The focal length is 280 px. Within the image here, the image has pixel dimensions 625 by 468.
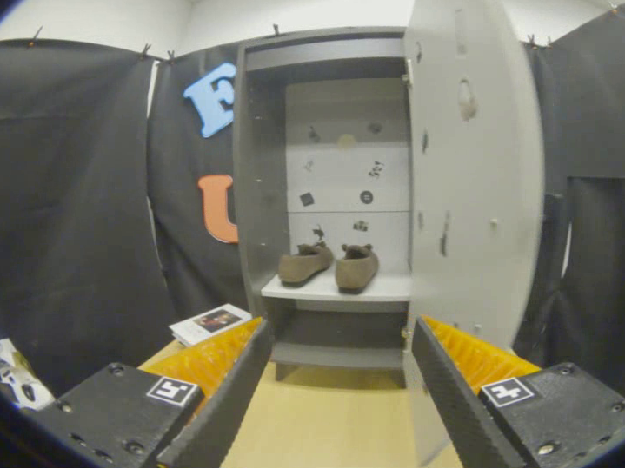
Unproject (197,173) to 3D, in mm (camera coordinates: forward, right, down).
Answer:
(1087, -490, -283)

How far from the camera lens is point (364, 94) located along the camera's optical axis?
0.707 metres

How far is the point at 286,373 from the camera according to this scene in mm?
742

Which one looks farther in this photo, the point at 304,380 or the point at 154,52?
the point at 154,52

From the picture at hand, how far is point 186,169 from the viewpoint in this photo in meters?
1.093

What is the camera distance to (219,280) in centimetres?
111.1

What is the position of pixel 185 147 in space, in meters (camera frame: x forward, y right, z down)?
(1.081, -0.566, -0.420)

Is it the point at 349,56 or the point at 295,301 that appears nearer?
the point at 349,56

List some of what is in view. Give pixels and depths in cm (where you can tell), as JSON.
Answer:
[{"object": "booklet", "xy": [211, 323], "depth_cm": 83.0}, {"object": "wooden floor", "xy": [330, 427]}, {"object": "shoe cabinet", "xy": [261, 184], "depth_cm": 64.5}, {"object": "pale shelf", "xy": [330, 290], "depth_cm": 61.3}]

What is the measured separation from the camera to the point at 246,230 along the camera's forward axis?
58.0cm

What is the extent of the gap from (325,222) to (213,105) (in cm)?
78.6

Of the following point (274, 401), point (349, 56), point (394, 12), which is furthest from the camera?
point (394, 12)

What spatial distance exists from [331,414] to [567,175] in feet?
4.077

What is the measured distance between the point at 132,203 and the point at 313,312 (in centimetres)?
87.6

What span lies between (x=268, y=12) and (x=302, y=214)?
126.5cm

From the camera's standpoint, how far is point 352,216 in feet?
2.610

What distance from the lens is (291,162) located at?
80.1cm

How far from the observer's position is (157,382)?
0.075 metres
